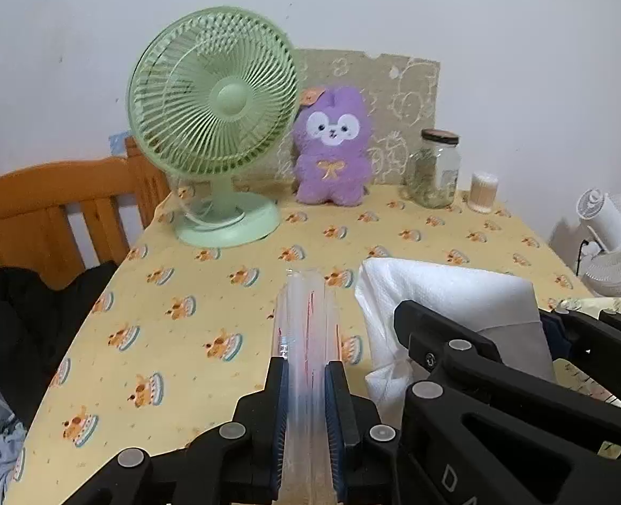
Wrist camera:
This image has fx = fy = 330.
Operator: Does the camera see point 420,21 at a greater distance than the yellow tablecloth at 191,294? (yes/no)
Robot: Yes
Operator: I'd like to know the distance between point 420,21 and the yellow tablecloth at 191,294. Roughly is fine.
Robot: Around 63 cm
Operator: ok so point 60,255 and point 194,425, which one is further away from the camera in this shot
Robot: Point 60,255
